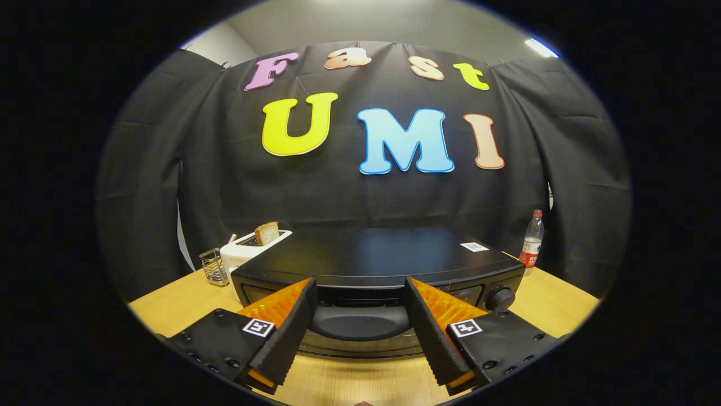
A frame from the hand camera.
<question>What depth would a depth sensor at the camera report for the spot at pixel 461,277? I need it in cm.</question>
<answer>15 cm</answer>
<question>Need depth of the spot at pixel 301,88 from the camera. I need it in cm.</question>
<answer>60 cm</answer>
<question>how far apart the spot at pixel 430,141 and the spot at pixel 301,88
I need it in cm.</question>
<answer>62 cm</answer>
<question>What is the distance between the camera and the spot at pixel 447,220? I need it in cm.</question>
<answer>66 cm</answer>
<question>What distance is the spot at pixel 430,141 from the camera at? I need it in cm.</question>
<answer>64 cm</answer>
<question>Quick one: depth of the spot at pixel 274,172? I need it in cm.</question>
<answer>62 cm</answer>
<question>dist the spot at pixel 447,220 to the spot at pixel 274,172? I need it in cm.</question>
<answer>69 cm</answer>
